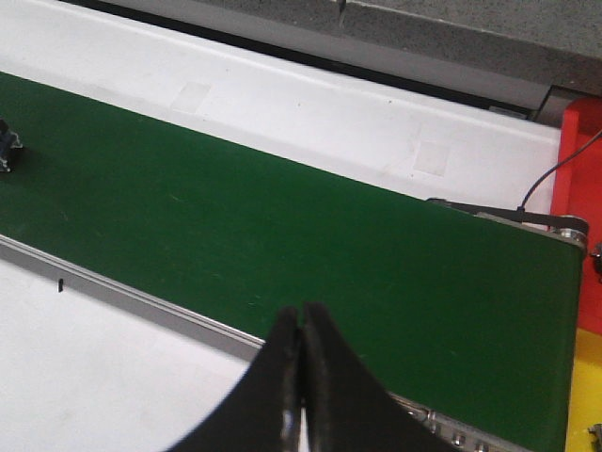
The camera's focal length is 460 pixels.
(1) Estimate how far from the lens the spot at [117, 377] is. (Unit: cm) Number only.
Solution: 36.3
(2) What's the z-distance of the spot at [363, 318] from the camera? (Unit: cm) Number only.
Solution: 31.0
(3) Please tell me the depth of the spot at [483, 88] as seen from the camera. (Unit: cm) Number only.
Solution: 50.1
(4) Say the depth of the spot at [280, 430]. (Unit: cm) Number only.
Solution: 6.4
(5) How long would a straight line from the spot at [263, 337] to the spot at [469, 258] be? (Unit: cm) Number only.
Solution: 15.5
